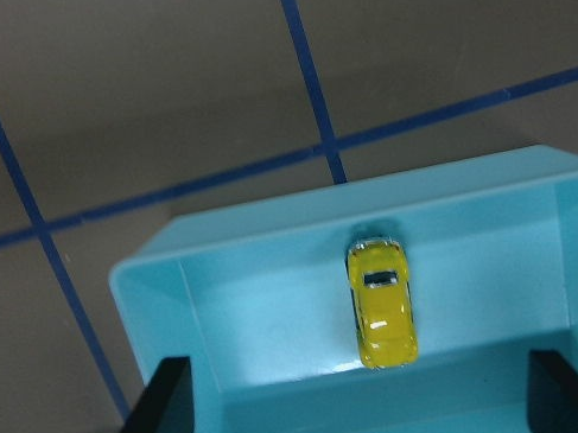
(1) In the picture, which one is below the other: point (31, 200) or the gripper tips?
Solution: the gripper tips
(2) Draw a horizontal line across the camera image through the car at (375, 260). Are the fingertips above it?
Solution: no
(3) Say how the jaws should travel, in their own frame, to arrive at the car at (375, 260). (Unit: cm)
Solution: 3.2 centimeters to the right / 3.6 centimeters down / 25.1 centimeters forward
